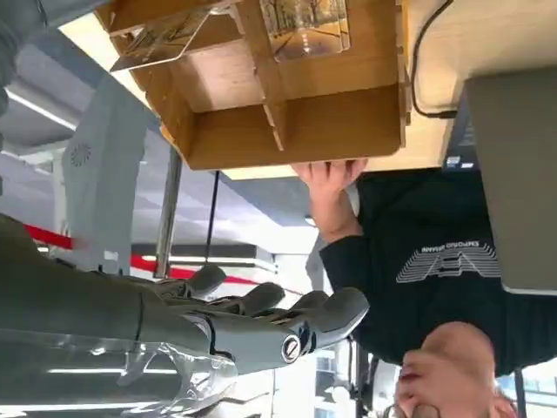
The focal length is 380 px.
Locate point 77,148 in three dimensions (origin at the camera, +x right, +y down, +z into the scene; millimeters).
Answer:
(-761, -229, 1370)

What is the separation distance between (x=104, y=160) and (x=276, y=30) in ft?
3.951

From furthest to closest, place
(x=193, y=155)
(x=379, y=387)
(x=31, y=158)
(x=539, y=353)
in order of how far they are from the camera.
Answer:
(x=31, y=158) → (x=379, y=387) → (x=539, y=353) → (x=193, y=155)

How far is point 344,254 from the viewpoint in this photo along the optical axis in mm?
877

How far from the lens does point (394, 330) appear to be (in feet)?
2.652

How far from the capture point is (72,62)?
1667 millimetres

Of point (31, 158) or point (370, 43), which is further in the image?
point (31, 158)

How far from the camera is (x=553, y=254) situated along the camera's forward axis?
0.936 ft

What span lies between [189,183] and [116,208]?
1.864 metres

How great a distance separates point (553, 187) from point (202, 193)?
127.17 inches

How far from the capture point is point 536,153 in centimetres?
34.4

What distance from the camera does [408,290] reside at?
818 mm

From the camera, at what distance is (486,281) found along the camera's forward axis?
77.5cm

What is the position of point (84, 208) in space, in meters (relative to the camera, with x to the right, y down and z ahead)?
(-0.675, -0.002, 1.266)

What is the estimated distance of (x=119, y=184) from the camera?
1.369m

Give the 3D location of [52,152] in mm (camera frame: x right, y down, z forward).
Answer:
(-1578, -393, 2519)

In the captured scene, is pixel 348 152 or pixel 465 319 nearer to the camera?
pixel 348 152

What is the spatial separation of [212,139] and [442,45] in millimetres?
244

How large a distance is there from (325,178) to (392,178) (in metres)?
0.350

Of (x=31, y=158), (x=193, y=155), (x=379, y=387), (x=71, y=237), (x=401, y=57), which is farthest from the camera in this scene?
(x=31, y=158)

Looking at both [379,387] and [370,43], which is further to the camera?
[379,387]

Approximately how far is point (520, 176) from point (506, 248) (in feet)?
0.250

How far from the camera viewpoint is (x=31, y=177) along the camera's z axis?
310.0 cm
